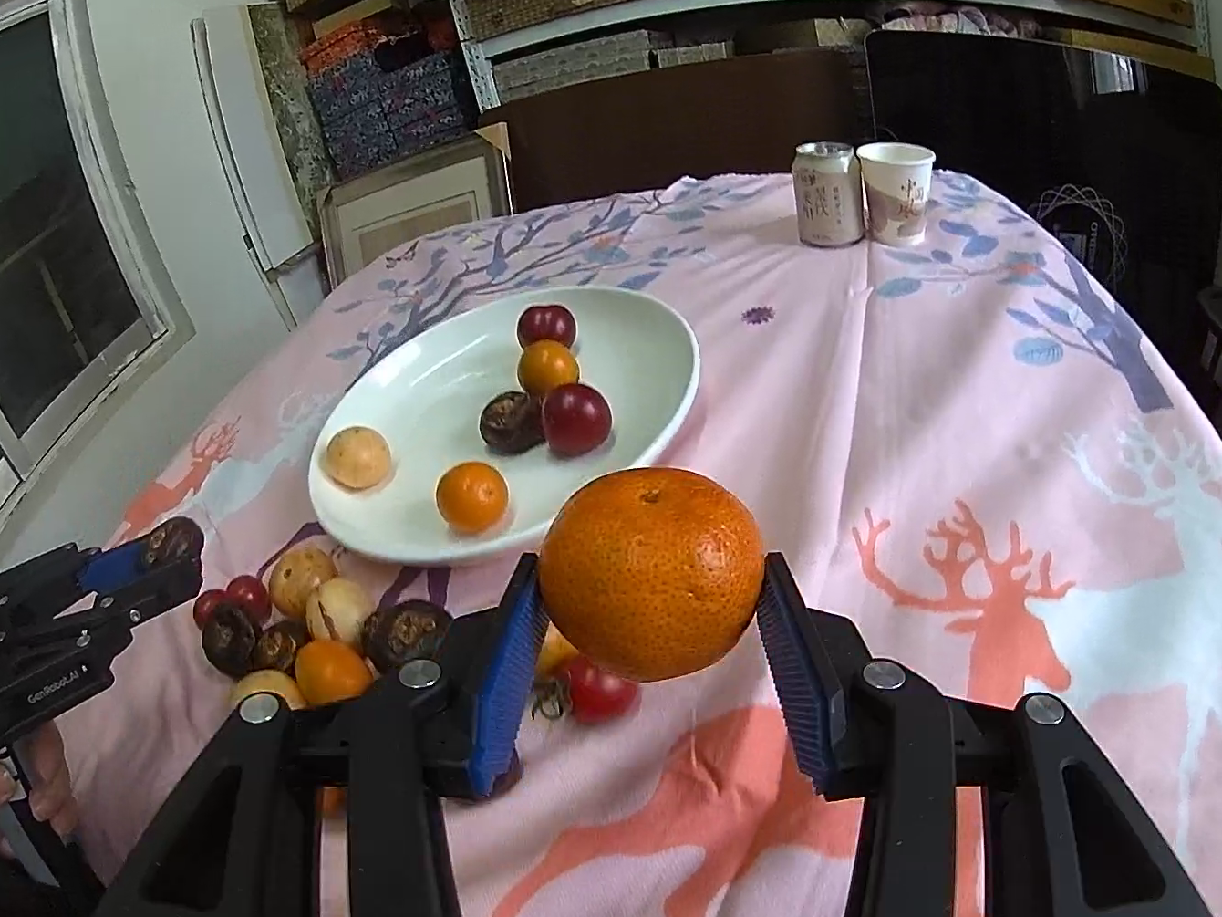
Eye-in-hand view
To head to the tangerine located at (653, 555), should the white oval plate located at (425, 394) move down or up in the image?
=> down
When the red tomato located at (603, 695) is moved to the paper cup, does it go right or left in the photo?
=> right
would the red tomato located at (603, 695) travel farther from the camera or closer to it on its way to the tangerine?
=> closer
